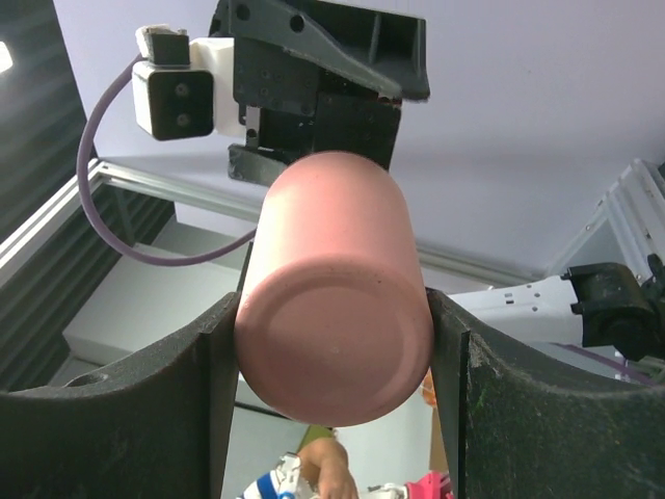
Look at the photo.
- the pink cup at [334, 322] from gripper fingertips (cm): 3.3
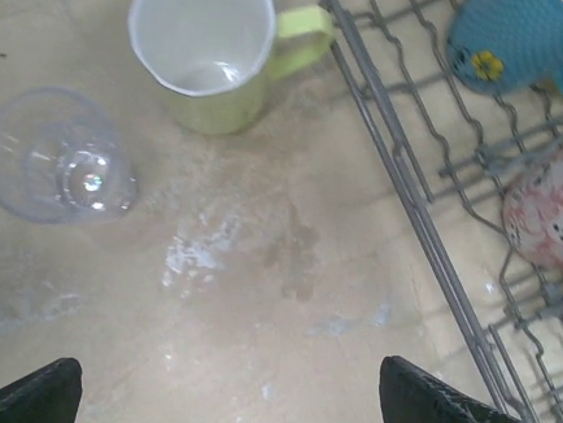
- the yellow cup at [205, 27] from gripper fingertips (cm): 28.0
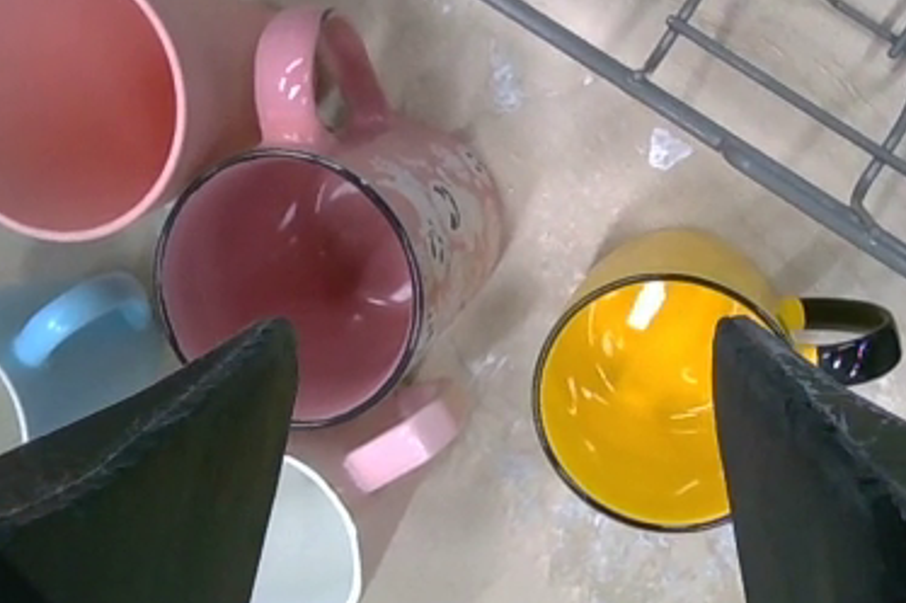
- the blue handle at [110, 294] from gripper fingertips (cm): 24.4
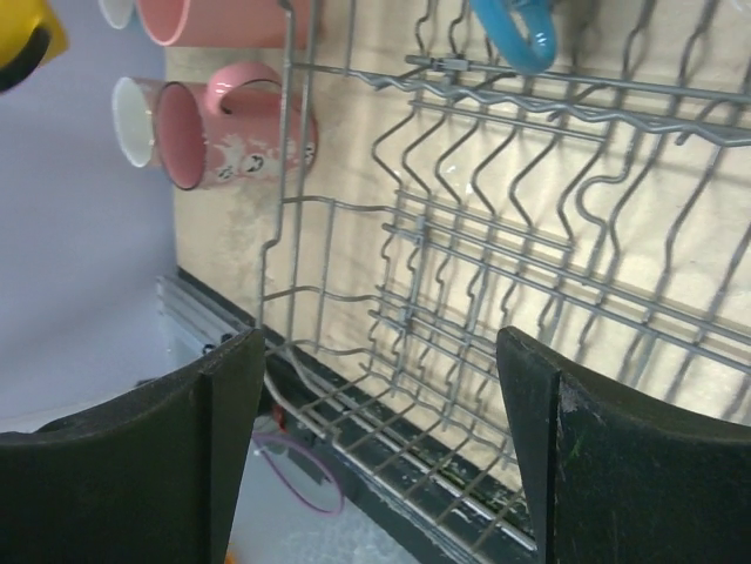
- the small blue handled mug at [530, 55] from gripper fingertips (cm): 18.3
